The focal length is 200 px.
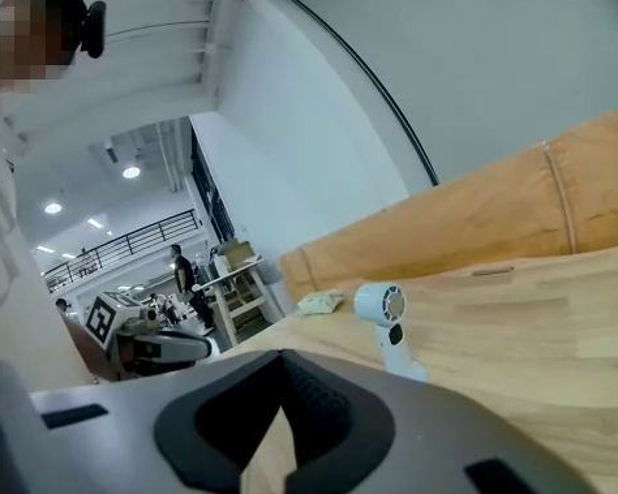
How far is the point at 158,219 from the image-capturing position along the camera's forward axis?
526.0 centimetres

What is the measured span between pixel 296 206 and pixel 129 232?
6.51 meters

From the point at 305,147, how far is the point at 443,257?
2.809 feet

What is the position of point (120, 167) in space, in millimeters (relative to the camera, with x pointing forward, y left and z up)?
(4058, 5454, 2467)

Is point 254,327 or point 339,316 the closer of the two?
point 339,316

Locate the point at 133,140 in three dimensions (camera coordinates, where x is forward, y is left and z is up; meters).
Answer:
(3.623, 4.489, 2.919)

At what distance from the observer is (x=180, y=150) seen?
457.0 cm

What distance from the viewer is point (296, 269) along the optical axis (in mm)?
1440

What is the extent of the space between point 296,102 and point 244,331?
2.56 meters

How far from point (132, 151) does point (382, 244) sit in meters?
6.61

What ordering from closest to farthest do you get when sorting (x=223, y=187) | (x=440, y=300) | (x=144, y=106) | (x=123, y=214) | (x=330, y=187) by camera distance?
(x=440, y=300)
(x=330, y=187)
(x=144, y=106)
(x=223, y=187)
(x=123, y=214)

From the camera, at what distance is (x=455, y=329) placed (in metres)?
0.33

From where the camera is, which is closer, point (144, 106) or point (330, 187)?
point (330, 187)

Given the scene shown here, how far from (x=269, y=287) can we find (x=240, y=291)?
1075 mm

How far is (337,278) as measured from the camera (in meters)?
1.10

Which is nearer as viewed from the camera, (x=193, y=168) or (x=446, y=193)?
(x=446, y=193)

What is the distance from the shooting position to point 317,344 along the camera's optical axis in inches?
20.15

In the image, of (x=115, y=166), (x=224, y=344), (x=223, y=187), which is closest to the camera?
(x=224, y=344)

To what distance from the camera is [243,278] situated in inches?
102.86

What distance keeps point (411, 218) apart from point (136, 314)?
2.572 ft

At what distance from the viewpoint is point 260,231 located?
200.8cm

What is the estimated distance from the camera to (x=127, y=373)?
0.17 m

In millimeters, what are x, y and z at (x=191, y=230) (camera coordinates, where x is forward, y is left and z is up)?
(5771, 3864, 596)
